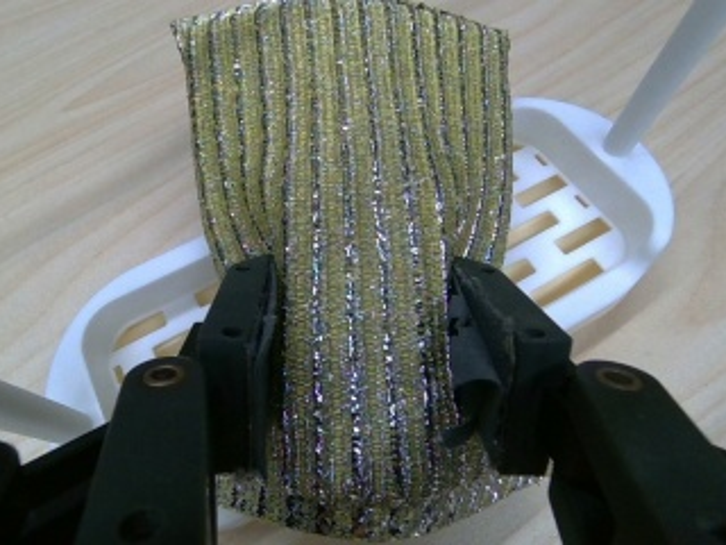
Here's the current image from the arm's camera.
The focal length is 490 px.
Question: For the spot at [640, 114] and the spot at [536, 200], whose distance to the camera is larger?
Answer: spot at [536, 200]

Question: Give a pixel on a white slotted soap tray, and its distance along the optical axis in m.
Answer: [597, 194], 0.144 meters

